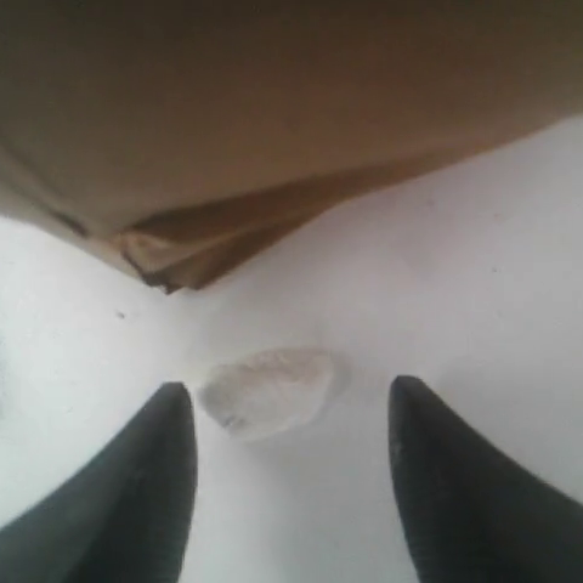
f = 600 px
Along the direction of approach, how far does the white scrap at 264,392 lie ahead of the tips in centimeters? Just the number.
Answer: 1.8
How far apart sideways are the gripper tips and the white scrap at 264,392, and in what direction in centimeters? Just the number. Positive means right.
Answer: -0.3
